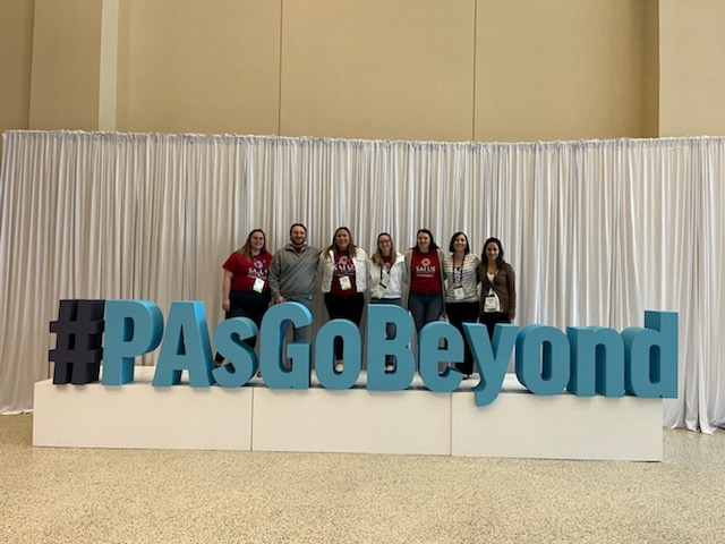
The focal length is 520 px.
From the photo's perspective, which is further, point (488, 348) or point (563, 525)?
point (488, 348)

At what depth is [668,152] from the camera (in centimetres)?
459

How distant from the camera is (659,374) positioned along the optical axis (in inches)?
132

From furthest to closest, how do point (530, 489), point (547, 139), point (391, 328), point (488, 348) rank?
point (547, 139) > point (391, 328) > point (488, 348) > point (530, 489)

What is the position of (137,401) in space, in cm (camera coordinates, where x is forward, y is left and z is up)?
(348, 151, -87)

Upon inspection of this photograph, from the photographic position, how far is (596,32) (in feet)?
17.4

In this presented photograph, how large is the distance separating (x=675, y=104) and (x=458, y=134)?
2000mm

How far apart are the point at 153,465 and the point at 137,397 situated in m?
0.56

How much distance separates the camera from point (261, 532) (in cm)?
224

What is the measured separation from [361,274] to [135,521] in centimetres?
265

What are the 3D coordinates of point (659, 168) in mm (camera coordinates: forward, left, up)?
(4605, -2649, 923)

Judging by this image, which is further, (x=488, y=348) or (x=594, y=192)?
(x=594, y=192)

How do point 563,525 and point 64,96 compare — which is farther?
point 64,96

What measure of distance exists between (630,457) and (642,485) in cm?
49

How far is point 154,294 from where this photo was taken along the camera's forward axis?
482 centimetres

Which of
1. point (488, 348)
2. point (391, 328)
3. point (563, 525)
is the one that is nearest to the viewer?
point (563, 525)

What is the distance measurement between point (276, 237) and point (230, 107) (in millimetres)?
1534

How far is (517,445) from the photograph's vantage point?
337 centimetres

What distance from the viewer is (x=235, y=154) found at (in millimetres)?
4902

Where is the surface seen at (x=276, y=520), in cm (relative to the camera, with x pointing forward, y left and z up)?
(235, 39, -113)

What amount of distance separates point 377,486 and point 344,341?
100 cm

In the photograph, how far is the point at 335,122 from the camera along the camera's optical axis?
5.30 meters

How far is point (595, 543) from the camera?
220cm
